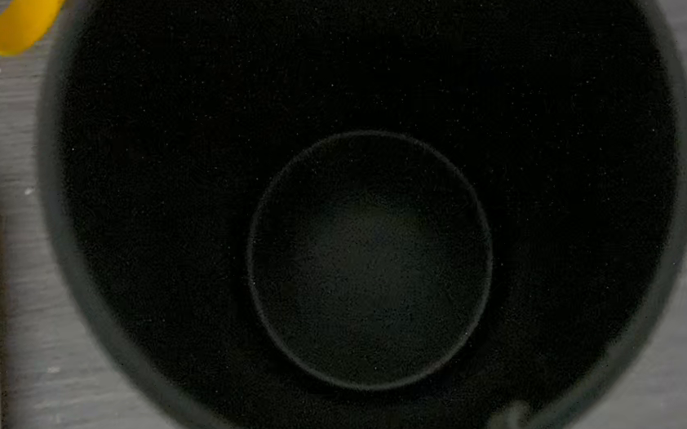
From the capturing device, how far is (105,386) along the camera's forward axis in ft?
0.718

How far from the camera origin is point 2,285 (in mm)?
221

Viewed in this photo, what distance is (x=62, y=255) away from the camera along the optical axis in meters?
0.063

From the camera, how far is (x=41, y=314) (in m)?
0.220

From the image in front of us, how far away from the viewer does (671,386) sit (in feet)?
0.736

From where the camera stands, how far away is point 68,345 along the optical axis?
0.720 ft

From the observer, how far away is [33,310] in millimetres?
220
